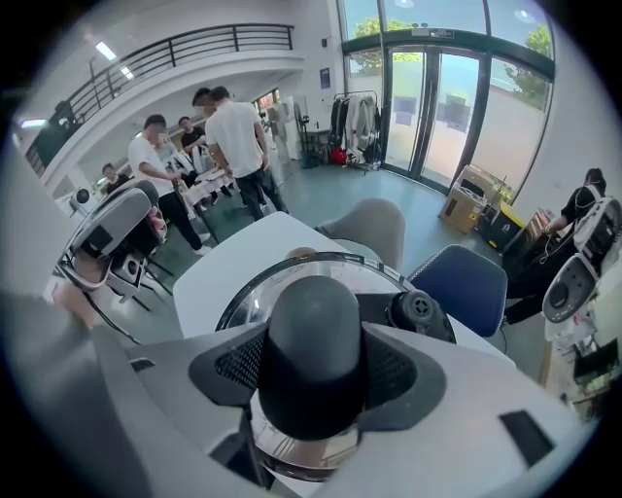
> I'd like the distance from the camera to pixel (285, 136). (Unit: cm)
417 centimetres
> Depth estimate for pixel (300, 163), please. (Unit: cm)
400 centimetres
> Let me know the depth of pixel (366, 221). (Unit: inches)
31 inches
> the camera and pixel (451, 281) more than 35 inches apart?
No
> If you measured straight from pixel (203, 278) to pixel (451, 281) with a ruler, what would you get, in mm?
1013 millimetres
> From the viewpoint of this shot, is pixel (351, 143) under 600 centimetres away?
Yes
